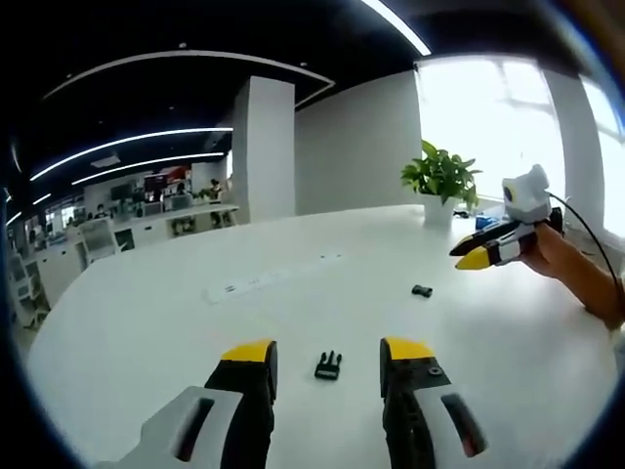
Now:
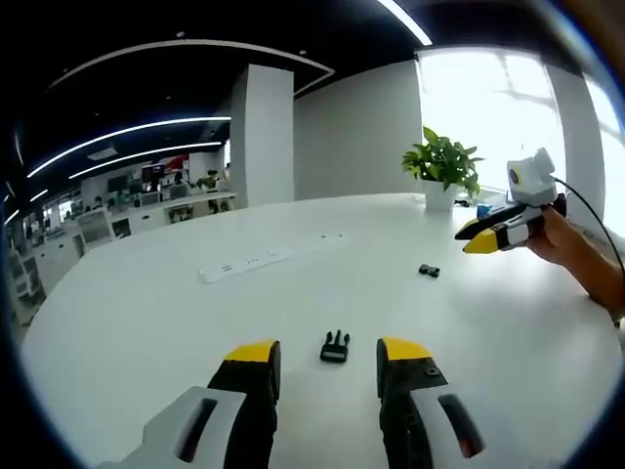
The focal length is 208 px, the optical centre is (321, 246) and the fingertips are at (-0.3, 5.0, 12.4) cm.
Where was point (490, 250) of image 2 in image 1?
[482, 267]
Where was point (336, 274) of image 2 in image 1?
[333, 294]
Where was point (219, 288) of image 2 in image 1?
[221, 308]
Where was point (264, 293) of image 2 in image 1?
[264, 314]
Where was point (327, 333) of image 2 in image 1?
[321, 353]
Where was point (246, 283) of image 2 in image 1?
[248, 303]
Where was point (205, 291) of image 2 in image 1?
[208, 310]
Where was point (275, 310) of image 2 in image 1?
[275, 330]
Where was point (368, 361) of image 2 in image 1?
[361, 374]
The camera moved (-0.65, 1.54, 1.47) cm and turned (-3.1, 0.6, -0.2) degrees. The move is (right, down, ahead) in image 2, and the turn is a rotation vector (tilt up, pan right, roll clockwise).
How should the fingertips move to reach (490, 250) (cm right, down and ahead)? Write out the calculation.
Same point in image 1: (482, 267)
Lens distortion: too large to triangulate
Estimated depth ≈ 20.0 cm
Right of the camera ≈ 21.6 cm
Down from the camera ≈ 0.5 cm
Offset = (right, down, depth) − fingertips = (21.6, 0.5, 20.0) − (-0.3, 5.0, 12.4) = (21.9, -4.5, 7.6) cm
If I closed now, would that point be between the fingertips? no
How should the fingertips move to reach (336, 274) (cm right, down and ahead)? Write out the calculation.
Same point in image 1: (333, 294)
Lens distortion: small
Without the rotation = (333, 294) rotated by (3.1, -0.6, 0.2) degrees = (331, 282)
Parallax in y = 282 − 274 = 8 px, too small to triangulate
Estimated depth ≈ 27.6 cm
Right of the camera = (x − centre x) × depth / focal length = (336 − 321) × 27.6 / 208 = 2.0 cm
Down from the camera = (y − centre y) × depth / focal length = (274 − 246) × 27.6 / 208 = 3.7 cm
Offset = (right, down, depth) − fingertips = (2.0, 3.7, 27.6) − (-0.3, 5.0, 12.4) = (2.3, -1.3, 15.2) cm
If I closed now, would that point be between the fingertips? no
